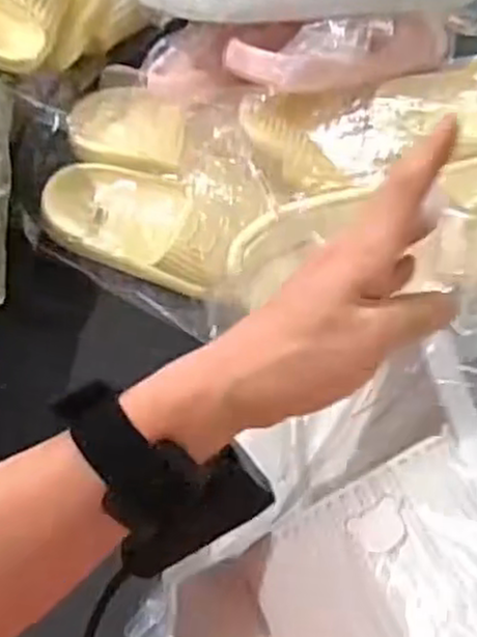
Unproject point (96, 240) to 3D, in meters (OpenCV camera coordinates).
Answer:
(-0.115, -0.061, 0.669)

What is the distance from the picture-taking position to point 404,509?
28.3 cm

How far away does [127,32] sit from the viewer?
2.538ft

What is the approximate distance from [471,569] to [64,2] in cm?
59.5

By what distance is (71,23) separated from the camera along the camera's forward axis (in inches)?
27.82

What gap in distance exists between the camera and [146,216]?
673mm

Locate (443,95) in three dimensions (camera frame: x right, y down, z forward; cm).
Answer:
(17.0, -17.8, 65.2)

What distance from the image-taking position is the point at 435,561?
0.270 m

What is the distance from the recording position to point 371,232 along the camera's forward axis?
0.985ft

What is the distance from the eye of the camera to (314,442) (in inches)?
15.61

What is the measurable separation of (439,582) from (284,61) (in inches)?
16.54

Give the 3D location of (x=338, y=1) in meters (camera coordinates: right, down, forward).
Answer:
(0.077, -0.231, 0.613)

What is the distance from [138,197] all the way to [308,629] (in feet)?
1.489

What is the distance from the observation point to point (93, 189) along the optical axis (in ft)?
2.292

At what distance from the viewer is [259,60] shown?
60.0 centimetres

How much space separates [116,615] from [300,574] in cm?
26.4
